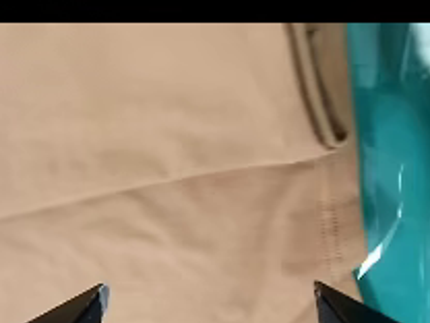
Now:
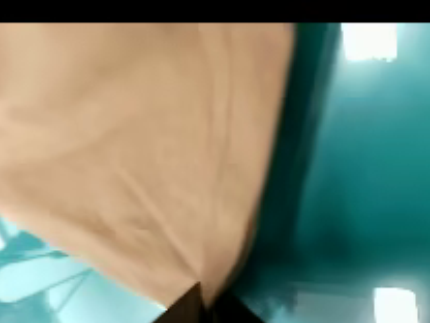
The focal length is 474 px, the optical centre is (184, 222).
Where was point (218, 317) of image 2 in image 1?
on the gripper
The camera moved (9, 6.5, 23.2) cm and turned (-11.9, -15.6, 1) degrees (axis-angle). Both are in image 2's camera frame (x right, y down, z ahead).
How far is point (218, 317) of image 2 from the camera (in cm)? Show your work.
Same point in image 1: it moves with the camera, so can't triangulate
Depth by eye ≈ 13.7 cm
